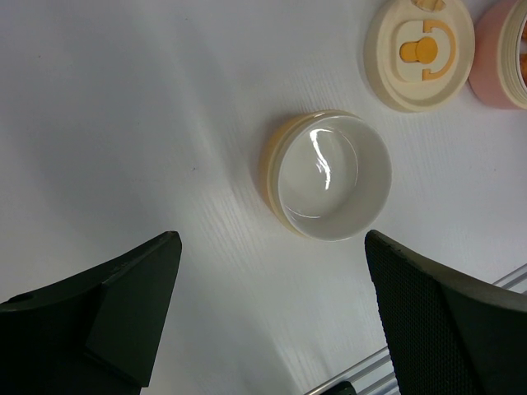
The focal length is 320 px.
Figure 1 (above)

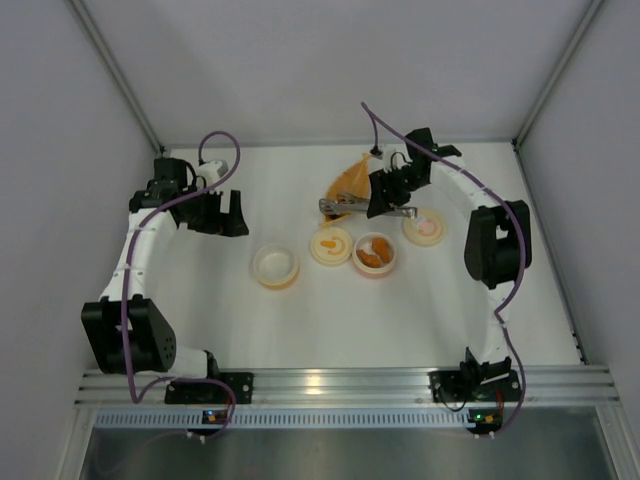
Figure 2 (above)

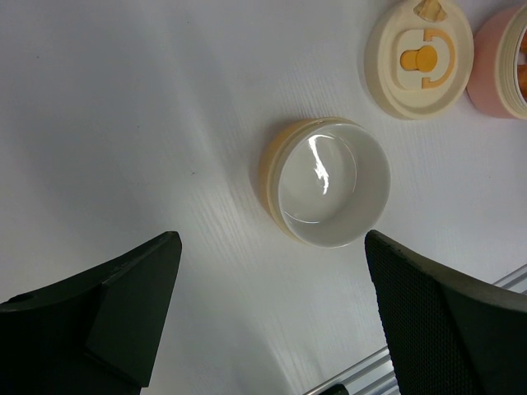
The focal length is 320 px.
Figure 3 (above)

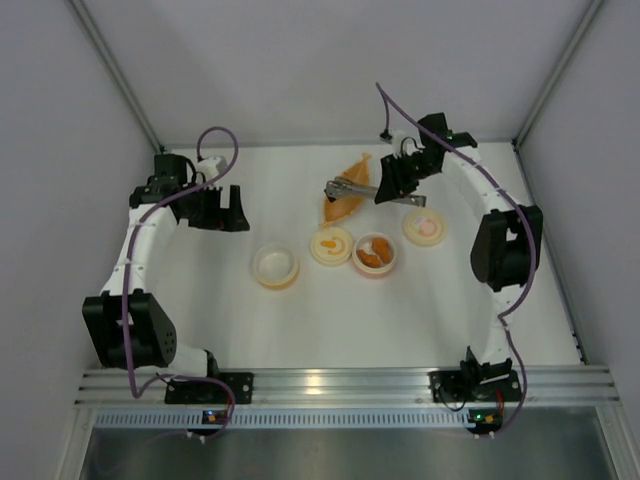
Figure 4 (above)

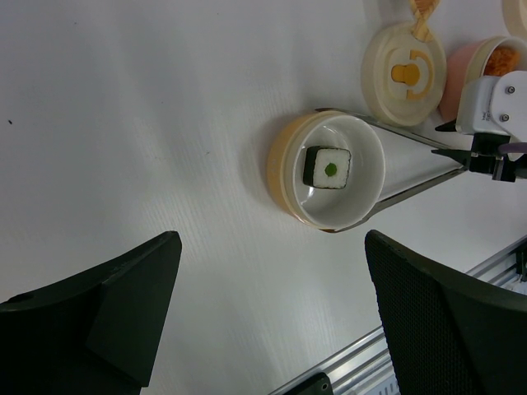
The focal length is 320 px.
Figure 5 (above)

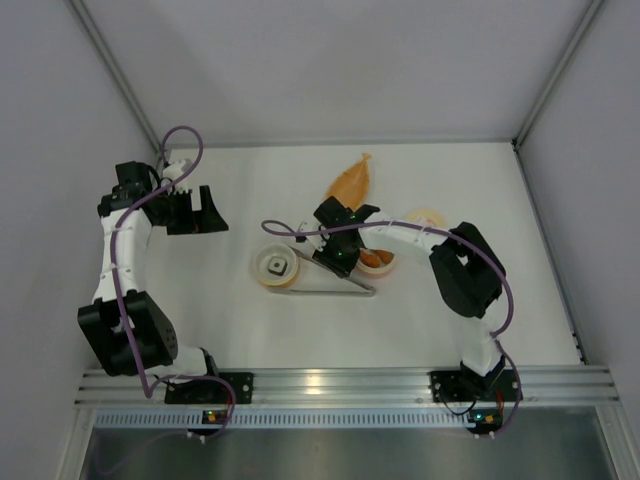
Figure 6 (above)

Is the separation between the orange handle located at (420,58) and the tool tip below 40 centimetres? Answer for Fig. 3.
yes
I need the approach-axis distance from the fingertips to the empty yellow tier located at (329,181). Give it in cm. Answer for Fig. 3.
About 13.6 centimetres.
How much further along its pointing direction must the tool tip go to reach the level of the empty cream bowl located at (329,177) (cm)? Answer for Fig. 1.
Something like 13.8 centimetres.
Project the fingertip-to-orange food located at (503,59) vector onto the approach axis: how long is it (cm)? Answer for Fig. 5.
29.8 centimetres ahead.
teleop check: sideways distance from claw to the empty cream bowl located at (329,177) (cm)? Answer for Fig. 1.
Just about 5.9 centimetres right.
